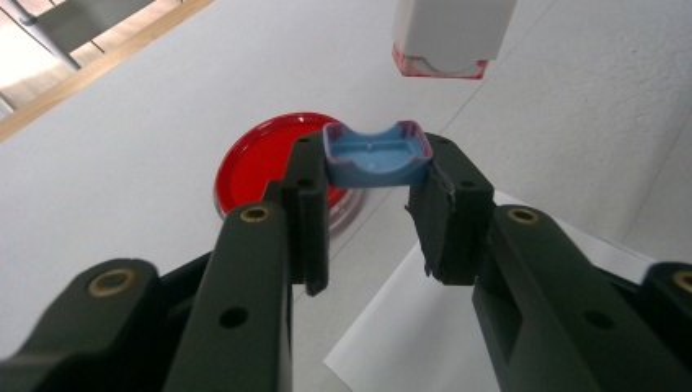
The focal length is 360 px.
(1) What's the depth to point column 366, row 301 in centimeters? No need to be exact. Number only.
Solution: 15
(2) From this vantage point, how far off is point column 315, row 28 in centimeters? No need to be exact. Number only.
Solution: 28
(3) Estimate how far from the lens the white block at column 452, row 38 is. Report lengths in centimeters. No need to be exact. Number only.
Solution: 8
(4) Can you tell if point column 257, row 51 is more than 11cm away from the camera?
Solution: Yes.
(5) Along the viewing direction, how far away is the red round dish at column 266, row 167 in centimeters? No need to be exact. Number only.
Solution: 19
